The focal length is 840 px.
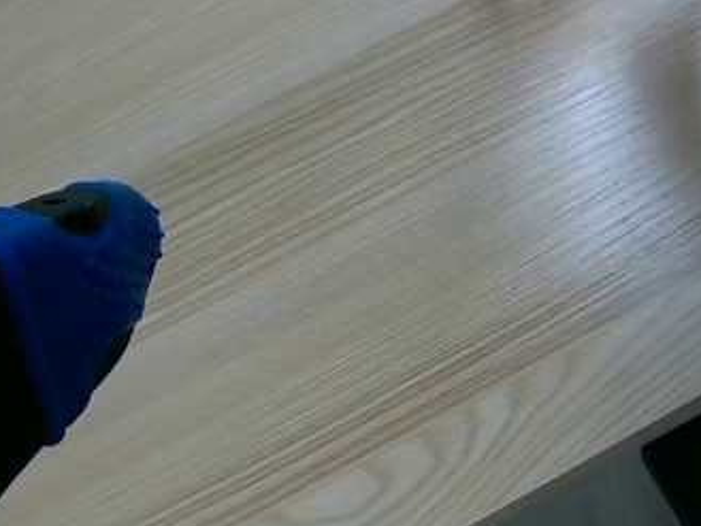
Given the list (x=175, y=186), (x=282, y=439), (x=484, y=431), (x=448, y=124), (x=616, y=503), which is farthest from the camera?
(x=616, y=503)

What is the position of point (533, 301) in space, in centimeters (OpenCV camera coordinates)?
(6.6, 1.4, 29.9)

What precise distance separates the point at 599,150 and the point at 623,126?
1.4 cm

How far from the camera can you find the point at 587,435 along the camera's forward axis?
0.902 ft

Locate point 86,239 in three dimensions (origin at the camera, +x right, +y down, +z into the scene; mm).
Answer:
(-29, -3, 97)

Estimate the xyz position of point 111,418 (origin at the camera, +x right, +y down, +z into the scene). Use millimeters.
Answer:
(-90, 58, 332)

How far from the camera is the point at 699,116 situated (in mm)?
308

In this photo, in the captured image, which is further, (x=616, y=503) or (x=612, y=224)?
(x=616, y=503)

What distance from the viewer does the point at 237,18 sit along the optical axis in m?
0.404

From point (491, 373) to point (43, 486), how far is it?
171mm

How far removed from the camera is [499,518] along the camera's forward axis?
27.6 centimetres

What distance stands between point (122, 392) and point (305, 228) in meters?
0.094

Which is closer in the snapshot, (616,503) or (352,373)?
(352,373)

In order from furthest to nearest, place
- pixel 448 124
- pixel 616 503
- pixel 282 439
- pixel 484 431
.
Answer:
pixel 616 503, pixel 448 124, pixel 282 439, pixel 484 431

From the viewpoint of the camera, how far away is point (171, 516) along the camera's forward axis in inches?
12.13

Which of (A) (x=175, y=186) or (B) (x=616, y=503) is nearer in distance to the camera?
(A) (x=175, y=186)

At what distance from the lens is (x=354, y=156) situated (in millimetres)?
349

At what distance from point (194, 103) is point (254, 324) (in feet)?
0.387

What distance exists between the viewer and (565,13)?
347 mm

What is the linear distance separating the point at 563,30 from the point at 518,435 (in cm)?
17.2

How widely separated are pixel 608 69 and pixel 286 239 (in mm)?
148

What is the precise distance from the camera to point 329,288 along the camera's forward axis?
1.072ft

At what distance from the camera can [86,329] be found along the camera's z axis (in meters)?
0.099
